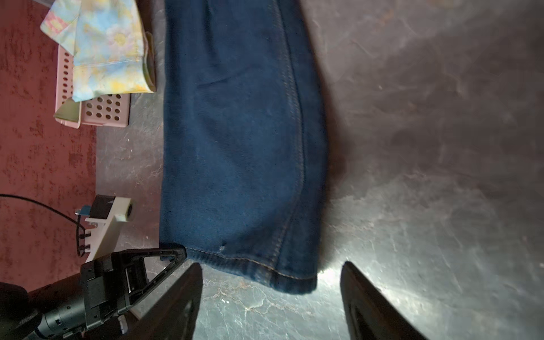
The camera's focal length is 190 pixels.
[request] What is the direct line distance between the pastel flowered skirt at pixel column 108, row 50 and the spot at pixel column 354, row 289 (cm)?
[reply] Just about 48.9 cm.
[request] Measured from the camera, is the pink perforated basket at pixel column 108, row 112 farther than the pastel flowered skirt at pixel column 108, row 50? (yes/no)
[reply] yes
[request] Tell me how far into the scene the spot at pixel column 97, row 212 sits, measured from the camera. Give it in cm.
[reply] It's about 26.9 cm away.
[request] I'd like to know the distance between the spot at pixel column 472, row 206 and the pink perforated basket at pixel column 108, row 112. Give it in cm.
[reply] That's roughly 55.9 cm.
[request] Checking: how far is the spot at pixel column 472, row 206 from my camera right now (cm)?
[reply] It's about 12.4 cm away.
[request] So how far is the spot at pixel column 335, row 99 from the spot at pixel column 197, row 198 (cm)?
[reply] Straight line: 20.2 cm.
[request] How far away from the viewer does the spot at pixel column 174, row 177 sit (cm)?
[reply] I'd say 27.9 cm.
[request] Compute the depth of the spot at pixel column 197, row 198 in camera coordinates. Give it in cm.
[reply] Depth: 25.7 cm.
